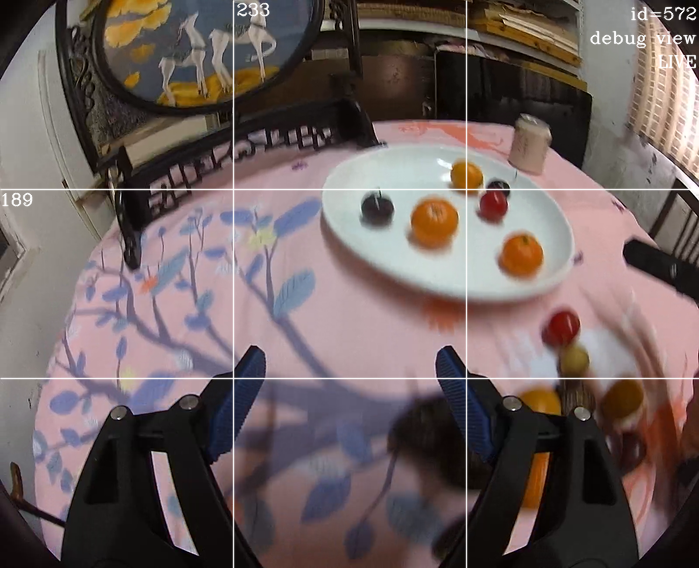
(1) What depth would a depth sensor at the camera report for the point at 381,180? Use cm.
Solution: about 30cm
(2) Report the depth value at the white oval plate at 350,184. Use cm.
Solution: about 27cm
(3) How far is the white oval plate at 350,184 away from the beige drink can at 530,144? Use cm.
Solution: about 31cm
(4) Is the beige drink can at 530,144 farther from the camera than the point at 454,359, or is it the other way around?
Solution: the beige drink can at 530,144
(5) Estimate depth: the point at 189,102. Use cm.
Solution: about 23cm
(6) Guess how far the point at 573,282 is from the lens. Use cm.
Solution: about 19cm
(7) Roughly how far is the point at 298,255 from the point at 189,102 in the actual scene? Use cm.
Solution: about 24cm
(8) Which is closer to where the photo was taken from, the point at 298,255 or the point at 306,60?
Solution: the point at 298,255
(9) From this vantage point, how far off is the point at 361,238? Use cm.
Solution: about 23cm
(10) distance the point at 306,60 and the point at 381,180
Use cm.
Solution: about 89cm
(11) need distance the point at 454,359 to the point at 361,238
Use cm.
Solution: about 15cm
